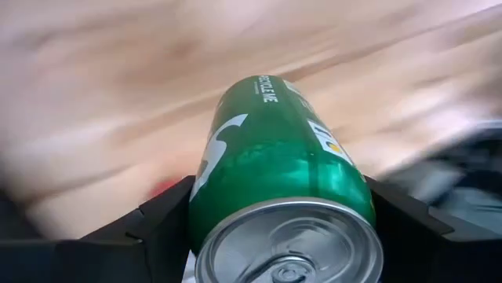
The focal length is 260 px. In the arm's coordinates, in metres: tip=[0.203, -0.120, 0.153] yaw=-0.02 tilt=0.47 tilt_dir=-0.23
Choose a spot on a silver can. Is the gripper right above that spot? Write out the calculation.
Silver can: at (292, 240)
Going straight down, the gripper lands at: (276, 187)
Error right in the picture ≈ -0.014 m (as if seen from straight overhead; perspective puts the point's pixel right of the landing spot)
Error up in the picture ≈ 0.007 m (as if seen from straight overhead; perspective puts the point's pixel below the landing spot)
Picture right, in the arm's axes = (cos(yaw), sin(yaw)) = (cos(-0.02), sin(-0.02)) = (1.000, -0.020)
Picture up, in the arm's axes = (-sin(yaw), cos(yaw)) = (0.020, 1.000)
Move = error right × picture right + error up × picture up = -0.014 × (1.000, -0.020) + 0.007 × (0.020, 1.000) = (-0.014, 0.007) m
Goal = tip + move = (0.203, -0.120) + (-0.014, 0.007) = (0.189, -0.113) m
Length of the move = √((-0.014)² + 0.007²) = 0.016 m
Lined up (within 0.02 m)? 0.016 < 0.02, so yes
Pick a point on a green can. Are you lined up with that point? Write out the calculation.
Green can: at (281, 213)
Going straight down, the gripper lands at: (276, 187)
Error right in the picture ≈ -0.018 m
Error up in the picture ≈ 0.017 m (as if seen from straight overhead; perspective puts the point's pixel below the landing spot)
Picture right, in the arm's axes = (cos(yaw), sin(yaw)) = (cos(-0.02), sin(-0.02)) = (1.000, -0.020)
Picture up, in the arm's axes = (-sin(yaw), cos(yaw)) = (0.020, 1.000)
Move = error right × picture right + error up × picture up = -0.018 × (1.000, -0.020) + 0.017 × (0.020, 1.000) = (-0.018, 0.017) m
Goal = tip + move = (0.203, -0.120) + (-0.018, 0.017) = (0.185, -0.103) m
Length of the move = √((-0.018)² + 0.017²) = 0.025 m
Lined up (within 0.02 m)? 0.025 ≥ 0.02, so no
